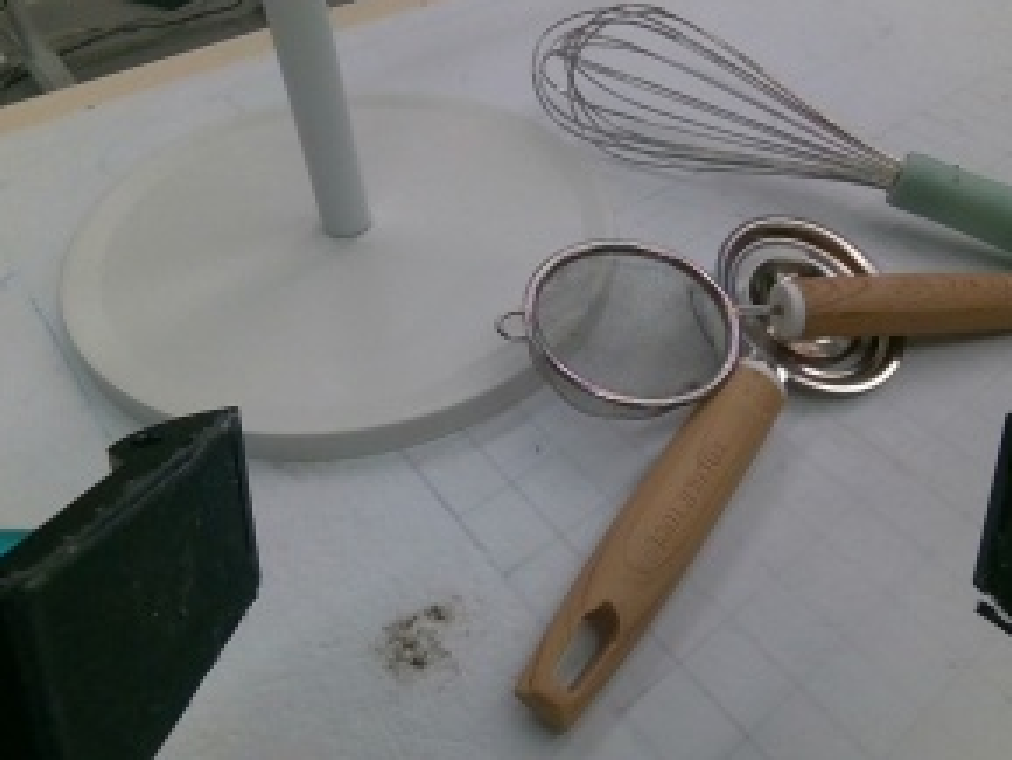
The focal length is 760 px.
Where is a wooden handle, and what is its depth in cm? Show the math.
Position in the image: (898, 302)
Opposite edges: (941, 274), (941, 334)
Size in pixels = 334 - 274 = 60 px
Real size ≈ 2.0 cm
Depth = focal length · real size / size in pixels = 760 · 2.0 / 60 = 25.3 cm
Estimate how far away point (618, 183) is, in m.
0.33
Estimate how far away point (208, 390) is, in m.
0.24
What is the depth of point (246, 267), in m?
0.28
